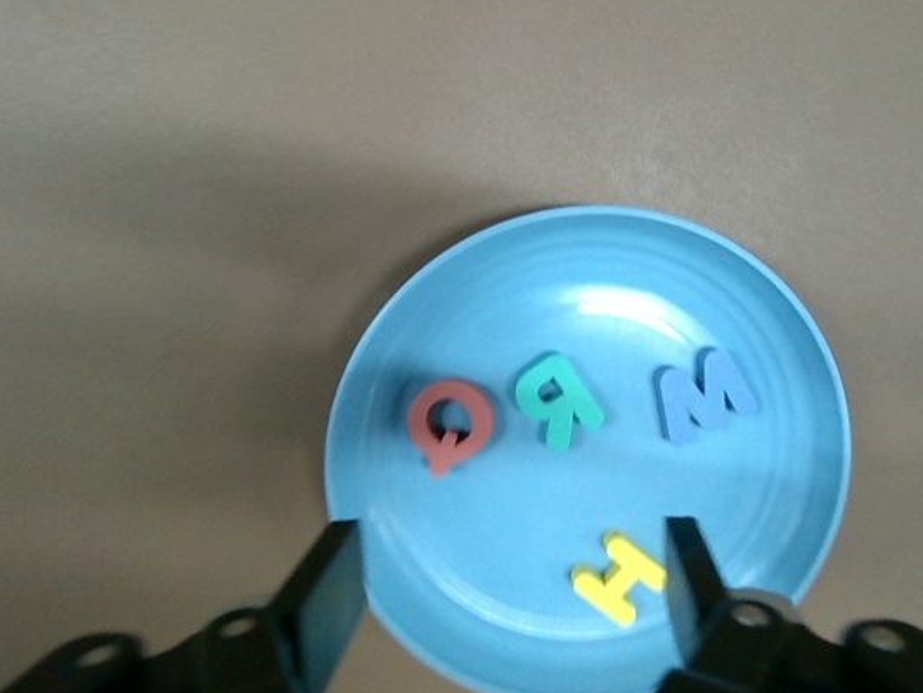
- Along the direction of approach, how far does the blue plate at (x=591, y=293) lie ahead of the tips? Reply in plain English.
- The approach depth from the fingertips to the blue plate at (x=591, y=293) is about 10.0cm.
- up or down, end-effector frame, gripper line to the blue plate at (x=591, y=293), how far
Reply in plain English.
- Relative to where the jaws point in the wrist view, the blue plate at (x=591, y=293) is 4.9cm up.
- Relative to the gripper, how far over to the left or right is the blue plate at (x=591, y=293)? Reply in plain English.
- Laterally, the blue plate at (x=591, y=293) lies away from the gripper tips by 2.4cm right.
